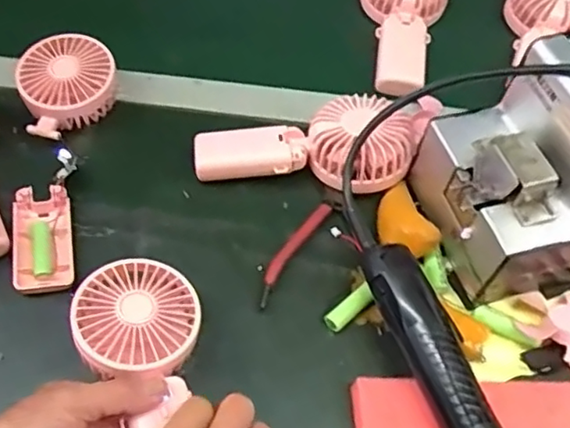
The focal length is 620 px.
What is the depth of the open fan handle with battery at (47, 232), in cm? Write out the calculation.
Edges: (30, 186), (35, 293)
Physical size ≈ 8.9 cm
Apparent size = √((35 - 30)² + (293 - 186)²) = 107 px
Distance = focal length × physical size / apparent size = 620 × 8.9 / 107 = 51.6 cm
